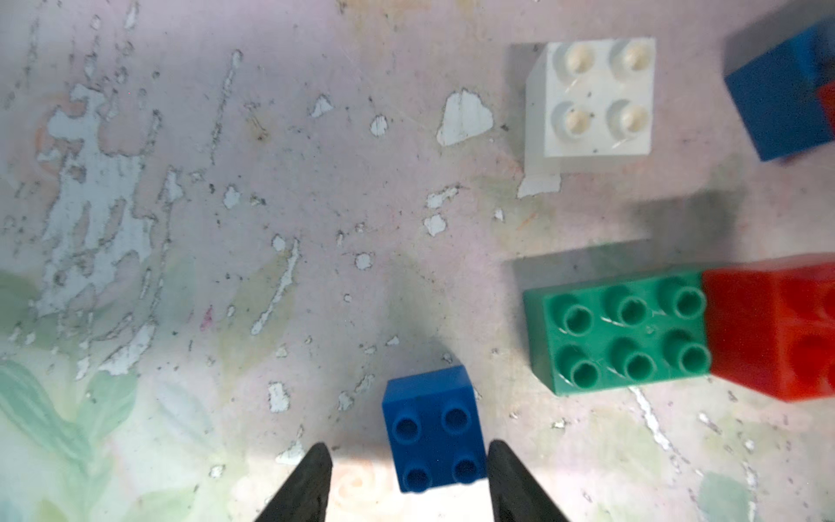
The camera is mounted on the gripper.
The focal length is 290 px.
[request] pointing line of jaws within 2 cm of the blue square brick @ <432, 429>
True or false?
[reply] true
